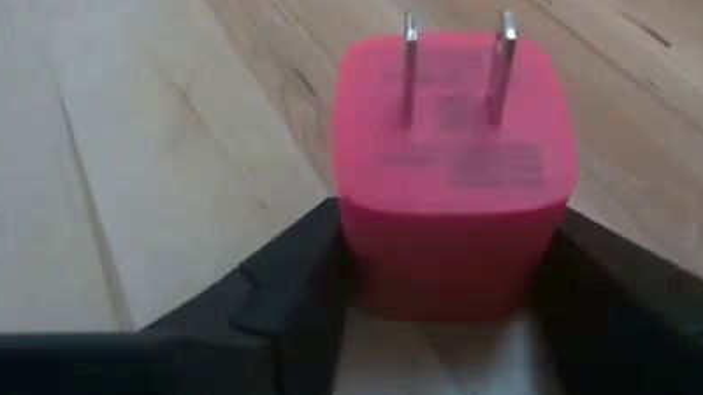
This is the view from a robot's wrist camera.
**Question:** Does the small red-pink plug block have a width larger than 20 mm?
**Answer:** Yes.

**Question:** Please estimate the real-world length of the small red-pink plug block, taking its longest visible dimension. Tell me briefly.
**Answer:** Best guess, 49 mm.

